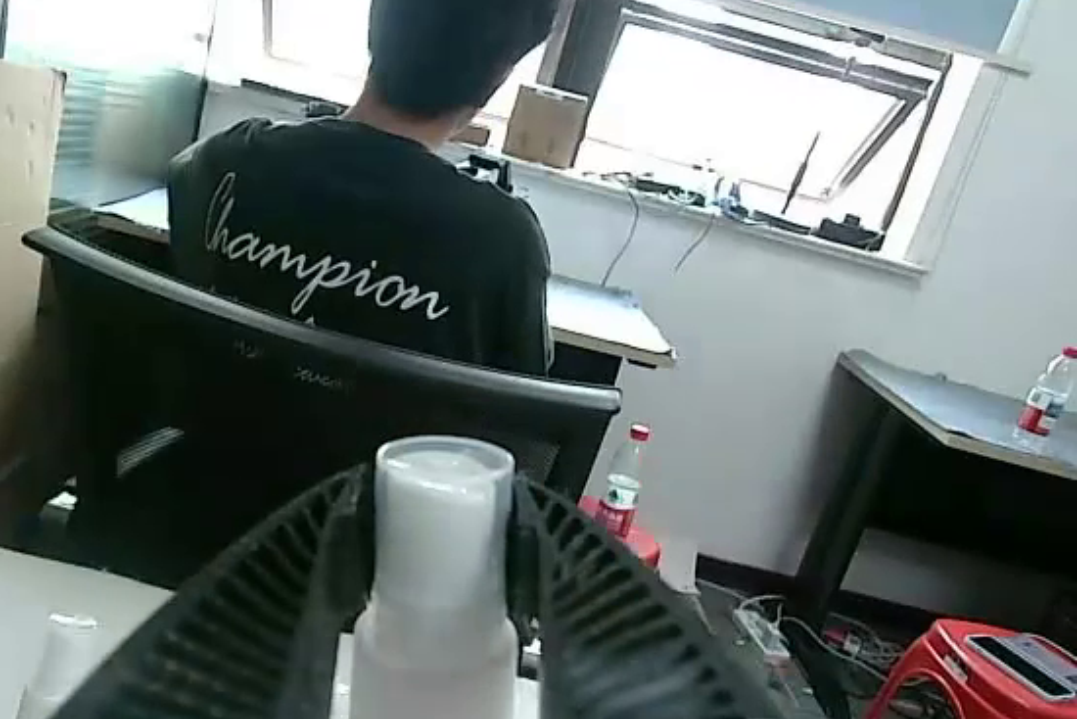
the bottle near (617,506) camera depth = 4.4 ft
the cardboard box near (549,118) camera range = 6.2 ft
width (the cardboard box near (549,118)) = 0.5 ft
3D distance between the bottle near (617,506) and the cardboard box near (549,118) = 3.0 ft
